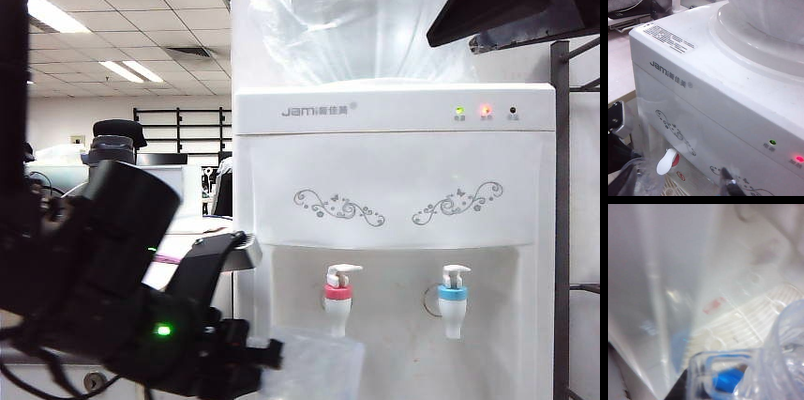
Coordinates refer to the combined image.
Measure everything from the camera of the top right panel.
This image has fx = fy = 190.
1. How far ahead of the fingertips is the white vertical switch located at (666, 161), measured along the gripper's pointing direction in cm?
12.8 cm.
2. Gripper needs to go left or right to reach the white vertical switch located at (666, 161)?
Left.
